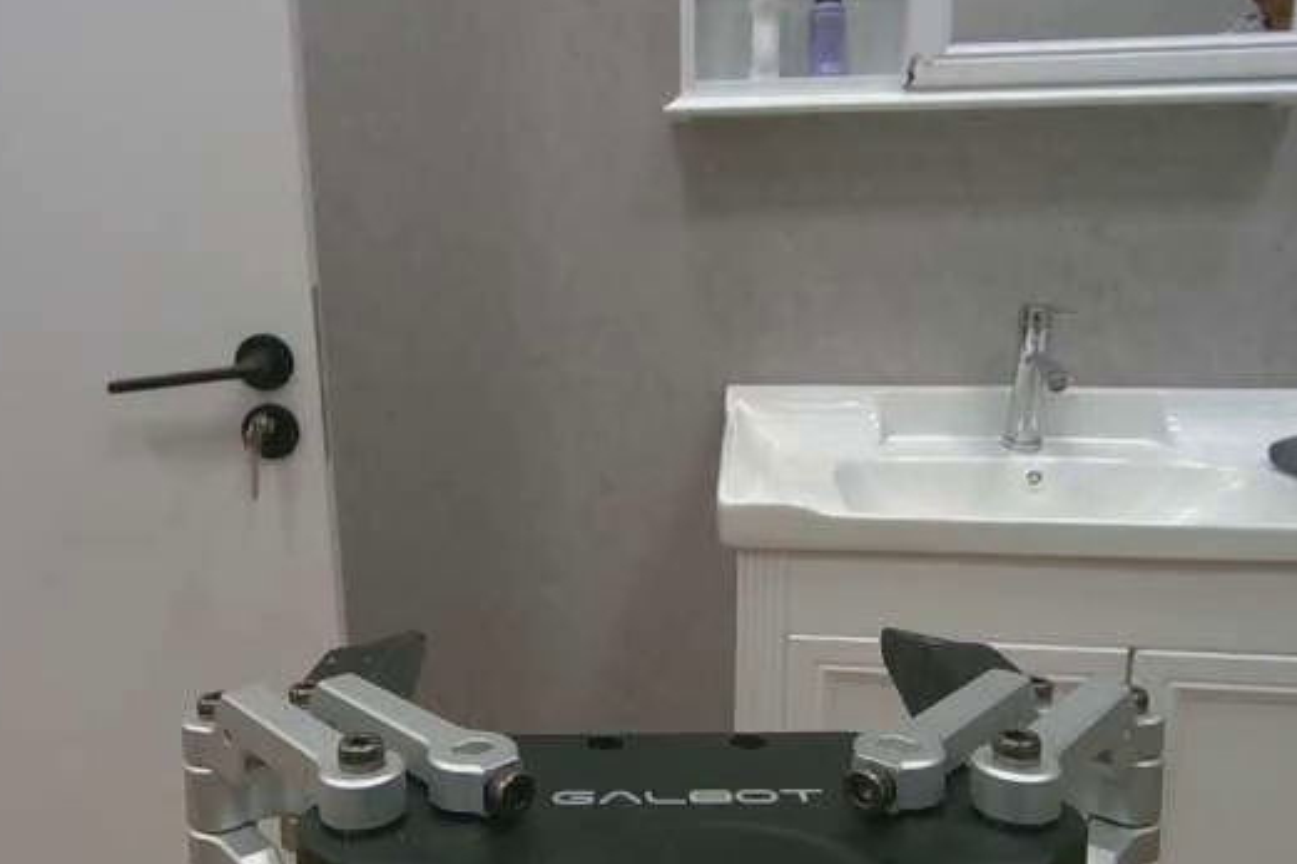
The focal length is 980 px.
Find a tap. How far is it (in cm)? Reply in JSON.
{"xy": [1039, 374], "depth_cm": 124.2}
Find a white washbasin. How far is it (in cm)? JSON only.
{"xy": [1143, 474], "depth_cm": 121.0}
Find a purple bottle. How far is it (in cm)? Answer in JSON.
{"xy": [830, 18], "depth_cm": 121.5}
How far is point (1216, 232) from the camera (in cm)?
125.5
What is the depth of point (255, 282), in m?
0.867
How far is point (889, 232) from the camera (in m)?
1.311
